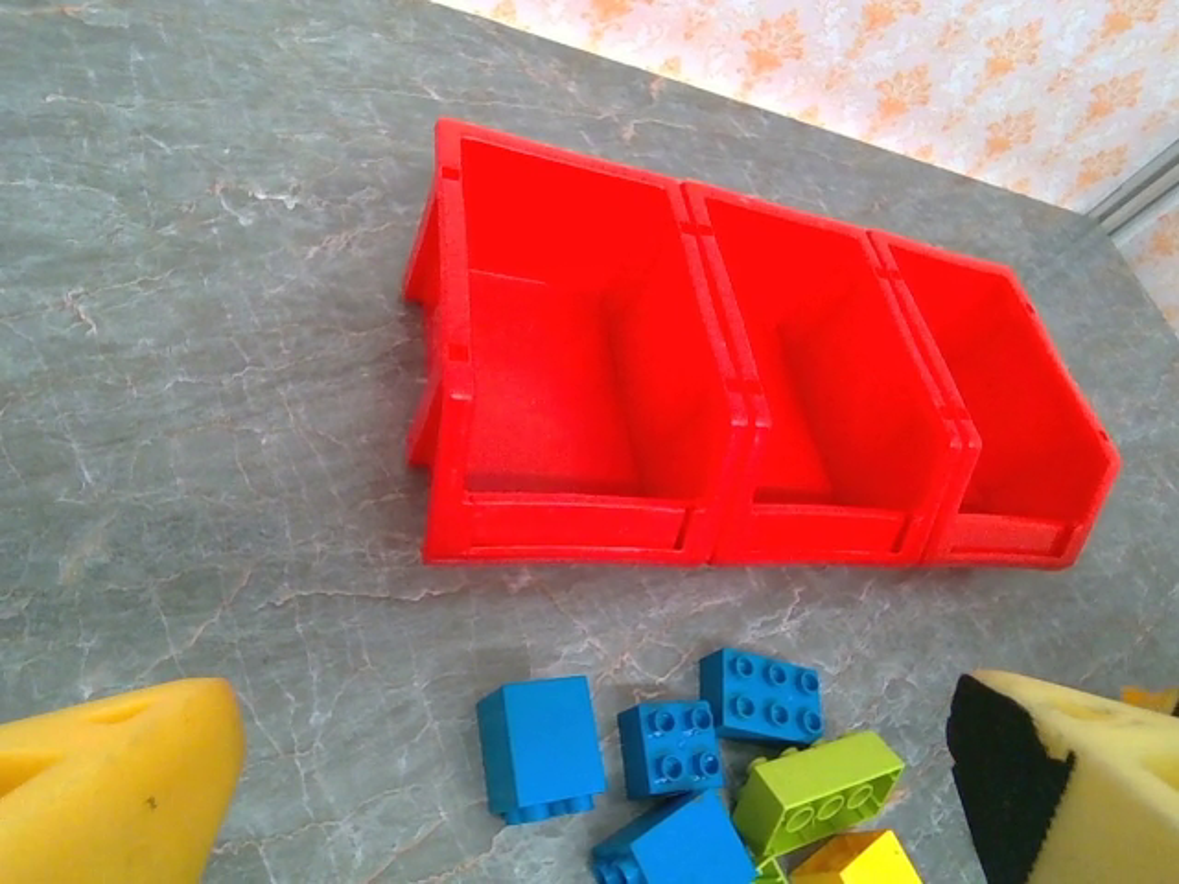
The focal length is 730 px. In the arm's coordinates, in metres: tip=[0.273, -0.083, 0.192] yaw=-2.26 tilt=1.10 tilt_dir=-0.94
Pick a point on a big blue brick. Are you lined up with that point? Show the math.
Big blue brick: pixel (538, 732)
Where the gripper would land if it went straight down: (357, 837)
Gap right in the image ≈ 0.050 m
Gap up in the image ≈ 0.031 m
Image right, in the arm's axes = (cos(yaw), sin(yaw)) = (cos(-2.26), sin(-2.26)) = (-0.636, -0.772)
Image up, in the arm's axes = (-sin(yaw), cos(yaw)) = (0.772, -0.636)
Move = gap right × image right + gap up × image up = 0.050 × (-0.636, -0.772) + 0.031 × (0.772, -0.636) = (-0.008, -0.058) m
New position = tip + move = (0.273, -0.083) + (-0.008, -0.058) = (0.265, -0.141) m
Distance to move = √((-0.008)² + (-0.058)²) = 0.059 m
Lined up (within 0.02 m)? 0.059 ≥ 0.02, so no
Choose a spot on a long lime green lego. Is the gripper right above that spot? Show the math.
Long lime green lego: pixel (804, 796)
Where the gripper would land if it went straight down: (357, 837)
Gap right in the image ≈ 0.151 m
Gap up in the image ≈ 0.016 m
Image right, in the arm's axes = (cos(yaw), sin(yaw)) = (cos(-2.26), sin(-2.26)) = (-0.636, -0.772)
Image up, in the arm's axes = (-sin(yaw), cos(yaw)) = (0.772, -0.636)
Move = gap right × image right + gap up × image up = 0.151 × (-0.636, -0.772) + 0.016 × (0.772, -0.636) = (-0.084, -0.127) m
New position = tip + move = (0.273, -0.083) + (-0.084, -0.127) = (0.189, -0.210) m
Distance to move = √((-0.084)² + (-0.127)²) = 0.152 m
Lined up (within 0.02 m)? 0.152 ≥ 0.02, so no
